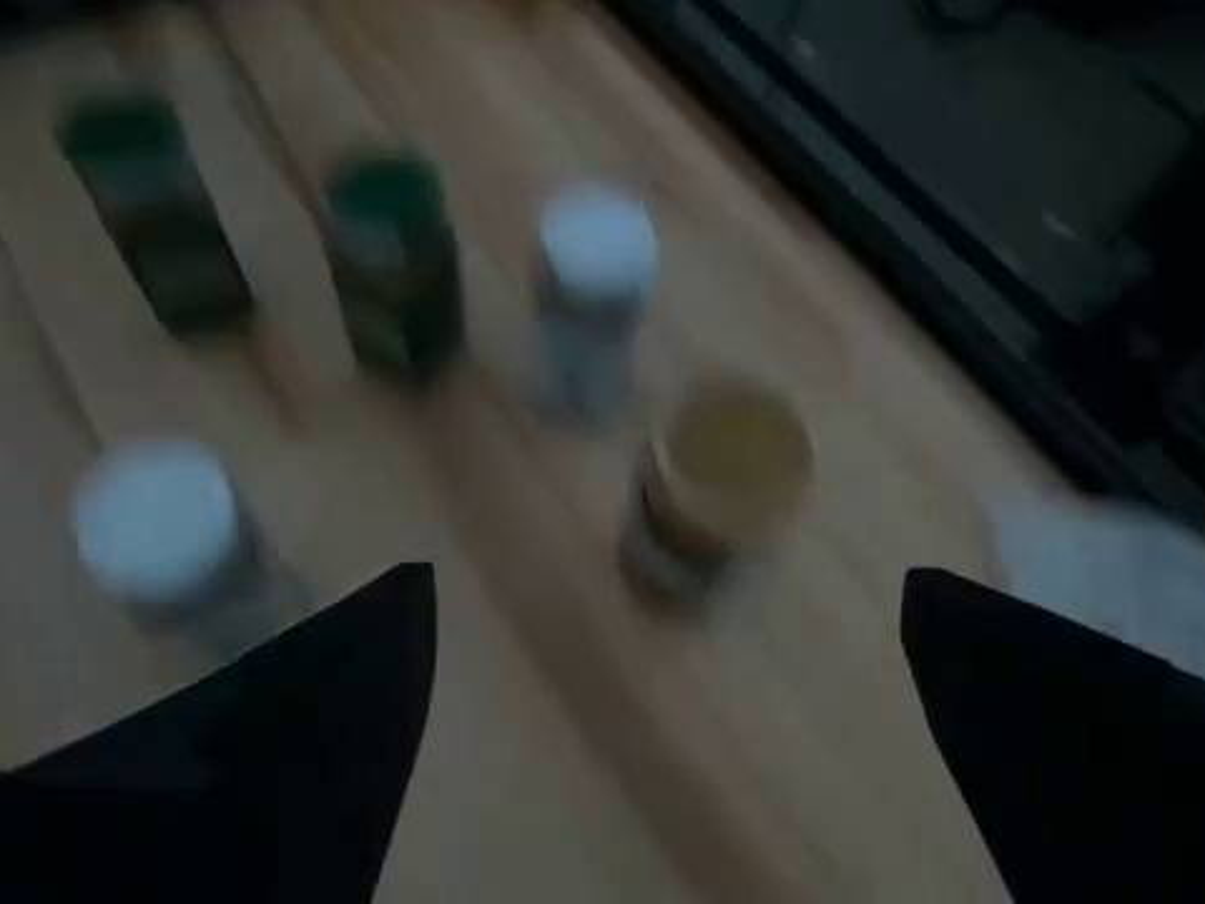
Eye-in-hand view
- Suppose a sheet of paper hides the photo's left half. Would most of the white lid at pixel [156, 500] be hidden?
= yes
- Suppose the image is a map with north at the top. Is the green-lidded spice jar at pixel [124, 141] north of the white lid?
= yes
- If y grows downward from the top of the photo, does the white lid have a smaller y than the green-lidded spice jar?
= no
